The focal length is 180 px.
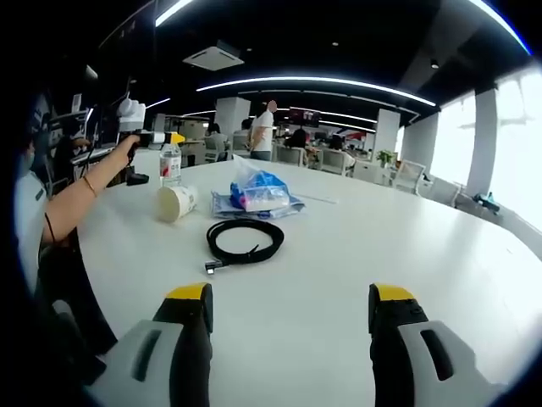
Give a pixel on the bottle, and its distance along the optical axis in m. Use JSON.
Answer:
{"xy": [171, 163], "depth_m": 0.380}

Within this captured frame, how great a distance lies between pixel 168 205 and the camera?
303 millimetres

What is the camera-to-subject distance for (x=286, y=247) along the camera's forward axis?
298 millimetres

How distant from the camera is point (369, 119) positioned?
5.080m

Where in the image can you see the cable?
(243,240)

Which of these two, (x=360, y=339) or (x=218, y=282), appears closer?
(x=360, y=339)

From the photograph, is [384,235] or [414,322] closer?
[414,322]

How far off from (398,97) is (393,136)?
146.2cm

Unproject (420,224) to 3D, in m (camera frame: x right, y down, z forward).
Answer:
(0.454, 0.060, 0.473)

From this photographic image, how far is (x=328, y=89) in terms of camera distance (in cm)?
456.7

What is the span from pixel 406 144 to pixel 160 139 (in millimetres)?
6650

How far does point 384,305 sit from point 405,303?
14 mm

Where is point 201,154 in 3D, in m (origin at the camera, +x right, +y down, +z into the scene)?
(-2.160, -1.335, 4.135)

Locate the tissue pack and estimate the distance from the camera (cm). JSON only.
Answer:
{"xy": [257, 192], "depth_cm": 36.7}

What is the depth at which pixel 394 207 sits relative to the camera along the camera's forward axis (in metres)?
0.605

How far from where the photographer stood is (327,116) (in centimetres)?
538.7

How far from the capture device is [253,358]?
116 millimetres

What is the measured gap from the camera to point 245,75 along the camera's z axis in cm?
387.5

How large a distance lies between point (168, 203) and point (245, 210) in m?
0.162

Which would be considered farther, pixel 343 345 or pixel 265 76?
pixel 265 76

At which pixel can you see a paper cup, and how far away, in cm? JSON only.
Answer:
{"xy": [175, 203], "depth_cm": 29.8}
